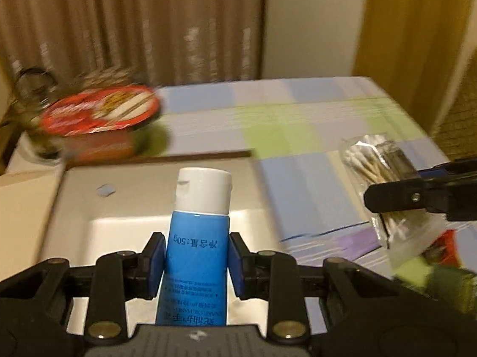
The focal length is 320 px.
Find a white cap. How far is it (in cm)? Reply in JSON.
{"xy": [202, 189], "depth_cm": 14.0}
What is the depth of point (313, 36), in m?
1.027
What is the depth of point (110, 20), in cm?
137.9
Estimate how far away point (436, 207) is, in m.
0.121
